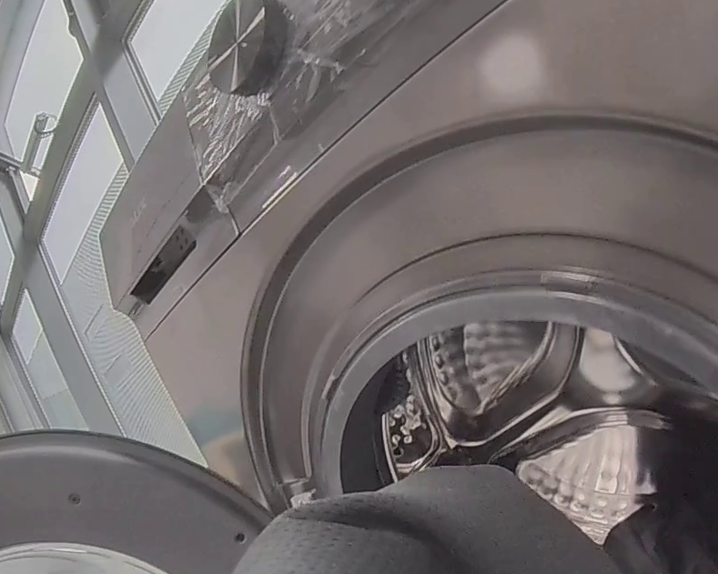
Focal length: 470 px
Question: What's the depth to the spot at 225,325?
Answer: Depth: 34.2 centimeters.

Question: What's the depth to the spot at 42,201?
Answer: Depth: 224.1 centimeters.

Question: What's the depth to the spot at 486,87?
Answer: Depth: 19.1 centimeters.

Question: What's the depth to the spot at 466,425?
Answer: Depth: 59.6 centimeters.

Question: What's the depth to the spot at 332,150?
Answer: Depth: 24.4 centimeters.

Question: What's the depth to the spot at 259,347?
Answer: Depth: 33.0 centimeters.

